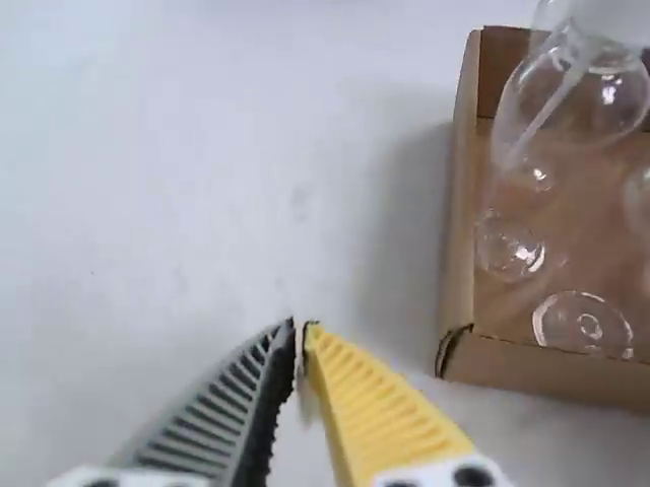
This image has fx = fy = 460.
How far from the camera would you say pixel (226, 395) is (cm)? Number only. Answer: 9.9
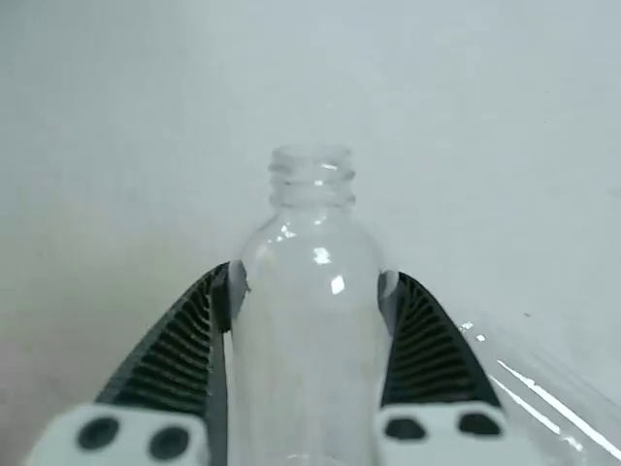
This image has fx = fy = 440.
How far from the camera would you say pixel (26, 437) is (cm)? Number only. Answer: 22.5
